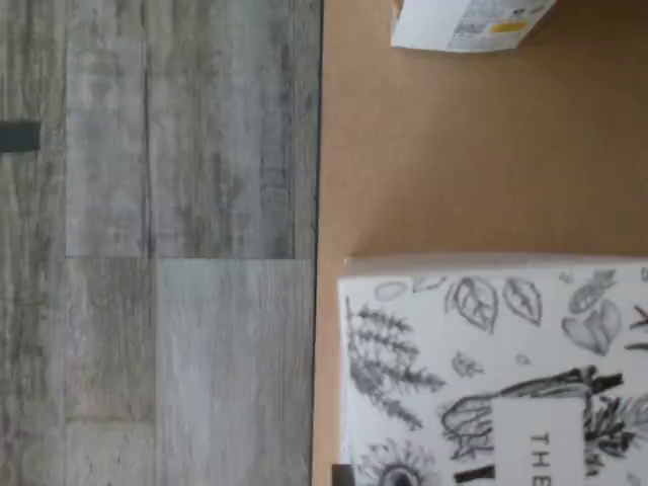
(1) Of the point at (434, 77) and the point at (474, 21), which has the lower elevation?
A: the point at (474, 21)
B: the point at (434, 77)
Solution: B
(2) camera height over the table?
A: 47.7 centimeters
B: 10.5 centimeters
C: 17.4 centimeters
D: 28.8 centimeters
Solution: D
